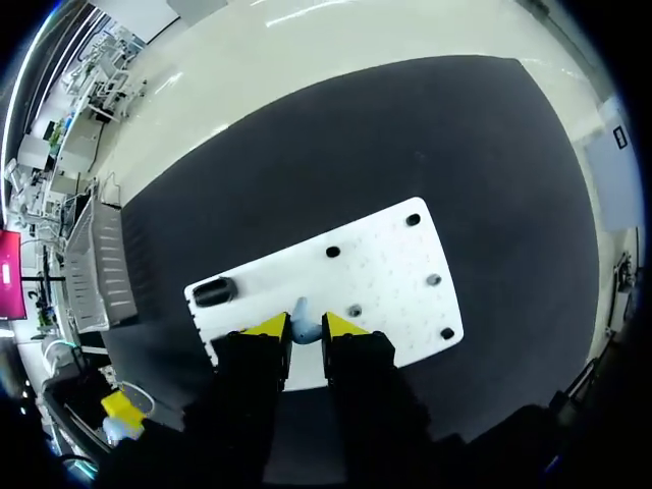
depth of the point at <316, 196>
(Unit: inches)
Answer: 8.5
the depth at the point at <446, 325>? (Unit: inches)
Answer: 6.8
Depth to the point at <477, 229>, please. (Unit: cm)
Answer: 17.7
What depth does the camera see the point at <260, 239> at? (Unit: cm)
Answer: 22.6
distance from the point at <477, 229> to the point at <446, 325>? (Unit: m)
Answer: 0.103
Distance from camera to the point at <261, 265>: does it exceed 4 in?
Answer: Yes
